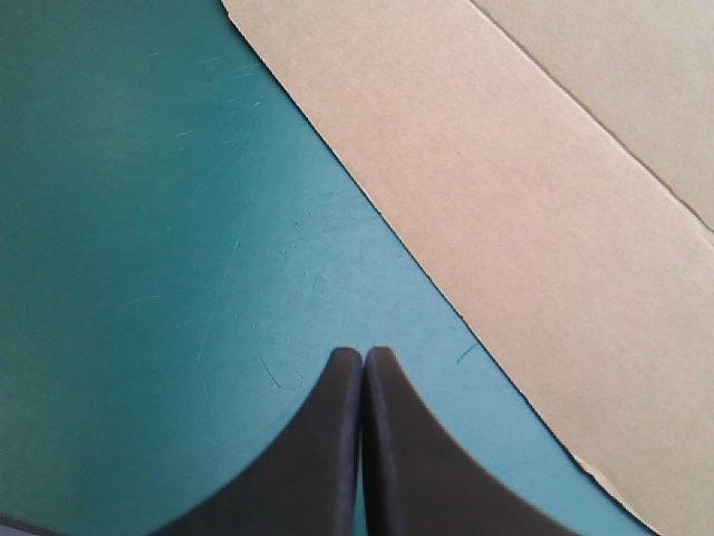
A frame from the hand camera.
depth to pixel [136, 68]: 28.2 cm
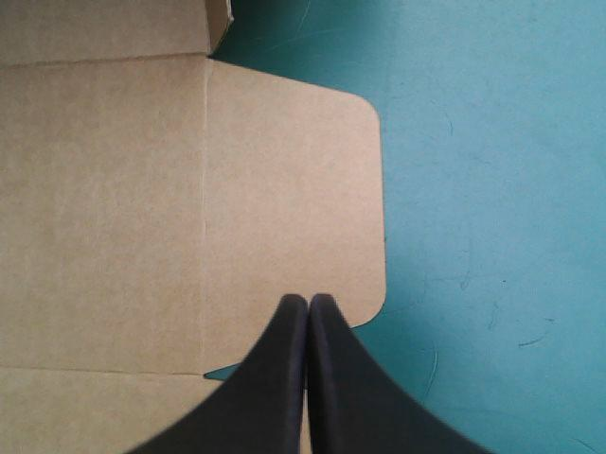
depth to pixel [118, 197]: 26.4 cm
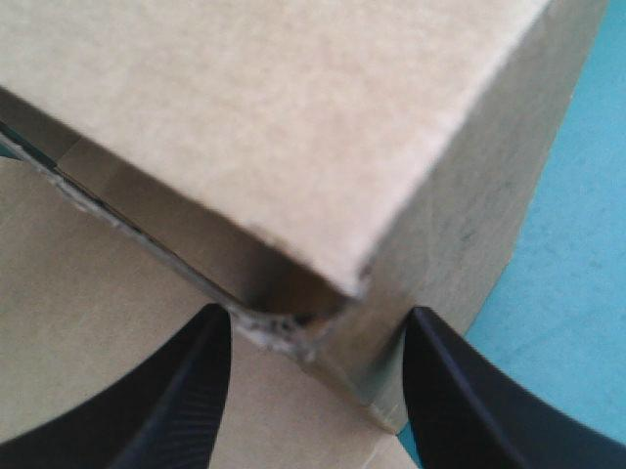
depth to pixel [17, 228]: 31.3 cm
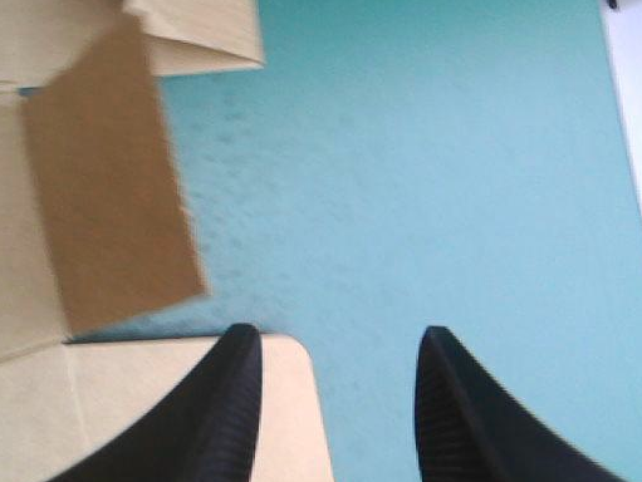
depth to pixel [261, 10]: 27.7 cm
